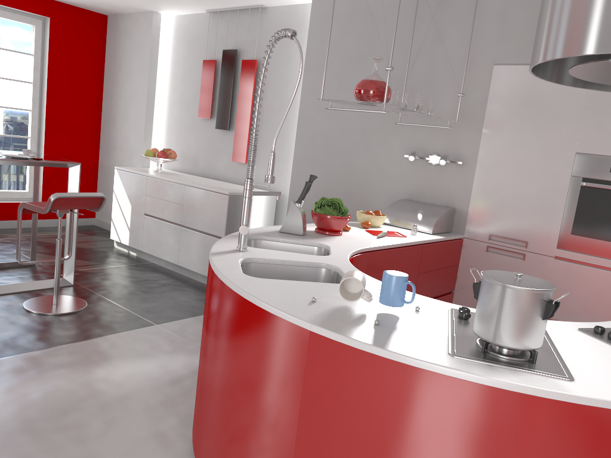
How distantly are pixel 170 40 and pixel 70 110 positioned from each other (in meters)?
1.50

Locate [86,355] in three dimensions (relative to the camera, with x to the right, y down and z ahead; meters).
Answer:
(-1.28, 0.74, 3.09)

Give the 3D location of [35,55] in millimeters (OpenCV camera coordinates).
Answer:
(-3065, -1975, 6007)

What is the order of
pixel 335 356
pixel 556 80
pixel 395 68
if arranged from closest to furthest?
pixel 335 356
pixel 556 80
pixel 395 68

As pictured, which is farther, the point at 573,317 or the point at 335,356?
the point at 573,317

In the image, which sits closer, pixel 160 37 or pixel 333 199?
pixel 333 199

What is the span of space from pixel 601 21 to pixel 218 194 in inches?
145

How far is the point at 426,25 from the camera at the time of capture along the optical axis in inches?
149

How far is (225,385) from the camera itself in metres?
1.79

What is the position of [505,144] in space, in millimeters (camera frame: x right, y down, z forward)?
(1311, -557, 3465)

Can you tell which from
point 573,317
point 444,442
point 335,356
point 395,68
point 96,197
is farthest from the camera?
point 395,68

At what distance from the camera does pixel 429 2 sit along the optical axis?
12.3 ft

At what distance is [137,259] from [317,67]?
2.64 meters

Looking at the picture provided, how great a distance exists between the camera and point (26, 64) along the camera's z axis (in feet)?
19.6

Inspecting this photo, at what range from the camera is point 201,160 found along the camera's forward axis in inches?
227

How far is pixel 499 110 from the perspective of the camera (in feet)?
11.4

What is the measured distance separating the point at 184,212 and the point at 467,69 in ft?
8.98

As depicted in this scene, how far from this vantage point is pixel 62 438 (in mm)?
2266

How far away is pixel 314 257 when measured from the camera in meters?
2.33

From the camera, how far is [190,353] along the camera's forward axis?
129 inches

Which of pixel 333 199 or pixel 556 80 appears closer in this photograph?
pixel 556 80

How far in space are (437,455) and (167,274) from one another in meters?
4.01

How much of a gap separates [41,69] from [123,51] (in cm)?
95
